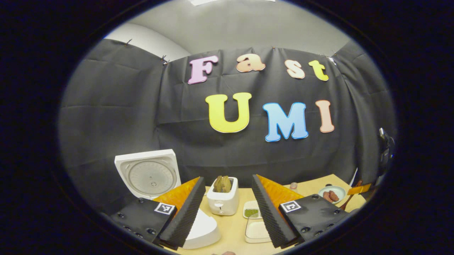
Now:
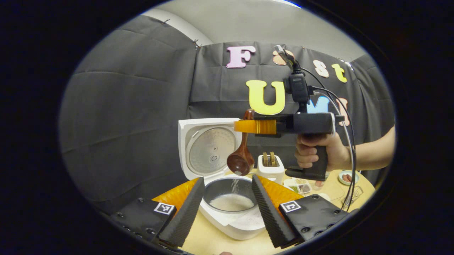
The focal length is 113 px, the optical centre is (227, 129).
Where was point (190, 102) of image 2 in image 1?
[157, 124]
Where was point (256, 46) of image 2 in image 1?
[219, 55]
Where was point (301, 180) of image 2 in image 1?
hidden
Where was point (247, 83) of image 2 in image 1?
[207, 99]
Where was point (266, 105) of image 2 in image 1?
[228, 121]
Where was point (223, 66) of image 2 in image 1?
[185, 82]
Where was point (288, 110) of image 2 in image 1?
[255, 124]
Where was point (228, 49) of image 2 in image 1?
[191, 62]
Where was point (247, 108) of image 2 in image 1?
[207, 127]
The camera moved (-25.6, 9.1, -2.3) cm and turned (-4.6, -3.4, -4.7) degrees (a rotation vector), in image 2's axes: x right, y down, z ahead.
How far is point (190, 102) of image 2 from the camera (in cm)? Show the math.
In image 1: (157, 124)
Lens distortion: too large to triangulate
Estimated depth: about 96.8 cm
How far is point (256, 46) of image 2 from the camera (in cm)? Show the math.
In image 1: (219, 55)
Lens distortion: too large to triangulate
Estimated depth: about 83.4 cm
